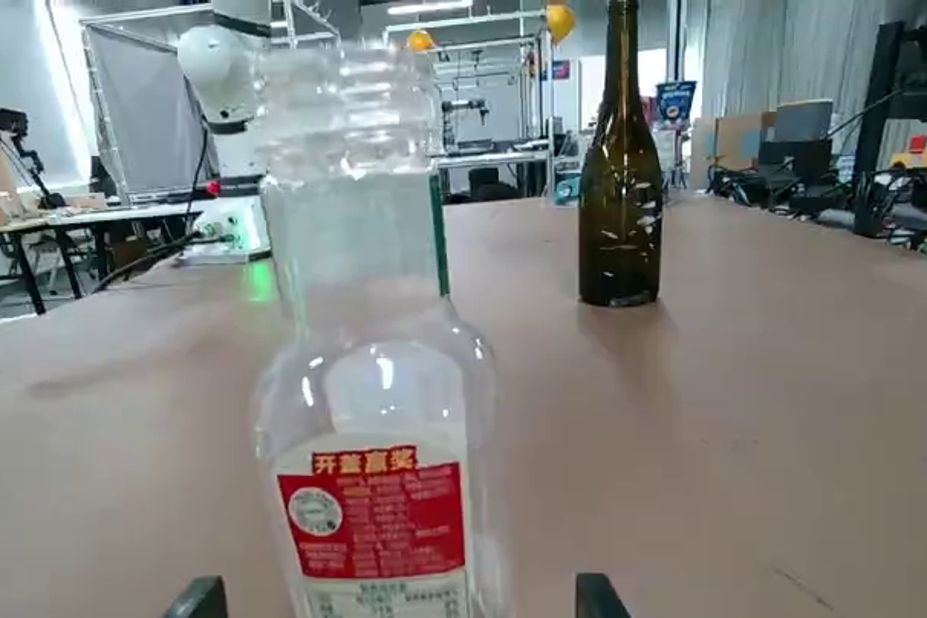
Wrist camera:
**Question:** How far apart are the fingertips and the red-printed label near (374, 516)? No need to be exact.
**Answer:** Roughly 3 centimeters.

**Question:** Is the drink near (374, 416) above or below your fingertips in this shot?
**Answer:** Above.

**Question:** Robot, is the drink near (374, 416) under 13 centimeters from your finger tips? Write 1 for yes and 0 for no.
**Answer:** 1

